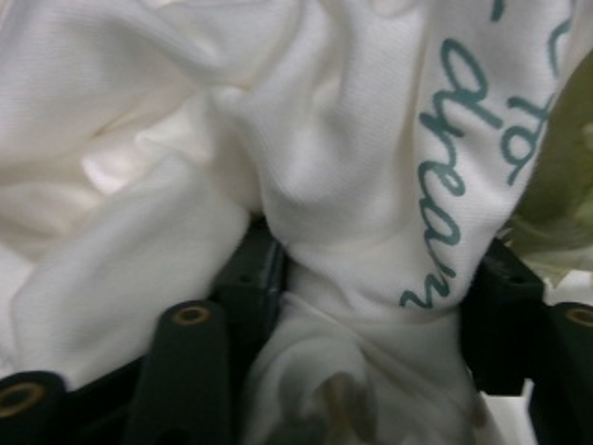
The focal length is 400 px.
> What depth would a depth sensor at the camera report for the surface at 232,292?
76 millimetres.
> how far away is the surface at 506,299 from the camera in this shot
69 millimetres.
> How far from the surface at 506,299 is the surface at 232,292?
50 millimetres.
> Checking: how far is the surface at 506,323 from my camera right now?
70 millimetres.
